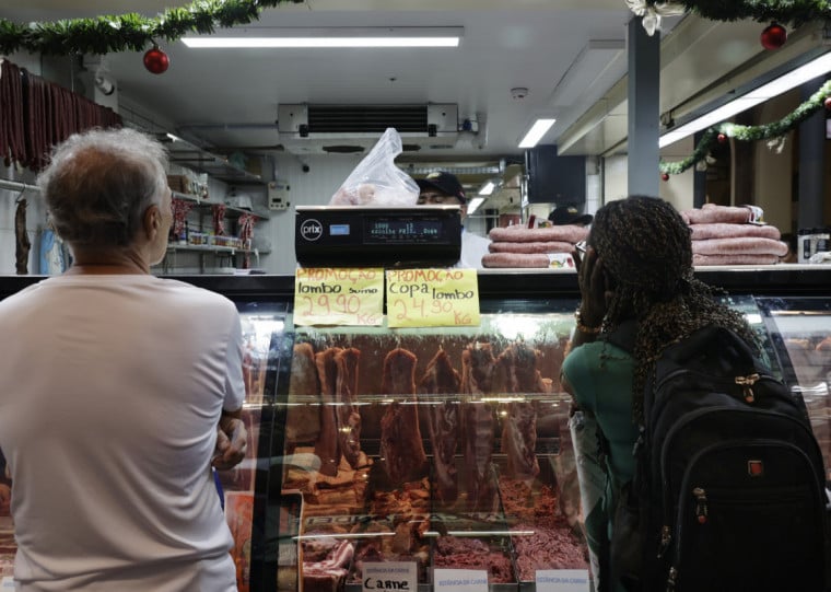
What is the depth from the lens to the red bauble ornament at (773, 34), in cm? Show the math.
Edges: (760, 36), (787, 36)
Physical size across the line of sight ≈ 14.6 cm
Apparent size = 787 − 760 = 27 px
Focal length ≈ 630 px
Depth = focal length × physical size ÷ apparent size = 630 × 14.6 ÷ 27 = 340.7 cm
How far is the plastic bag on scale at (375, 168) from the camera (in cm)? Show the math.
Edges: (329, 202), (417, 202)
Physical size across the line of sight ≈ 28.9 cm
Apparent size = 417 − 329 = 88 px
Depth = focal length × physical size ÷ apparent size = 630 × 28.9 ÷ 88 = 206.9 cm
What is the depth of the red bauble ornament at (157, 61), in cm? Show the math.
Edges: (145, 51), (166, 71)
Physical size across the line of sight ≈ 18.5 cm
Apparent size = √((166 − 145)² + (71 − 51)²) = 29 px
Depth = focal length × physical size ÷ apparent size = 630 × 18.5 ÷ 29 = 401.9 cm
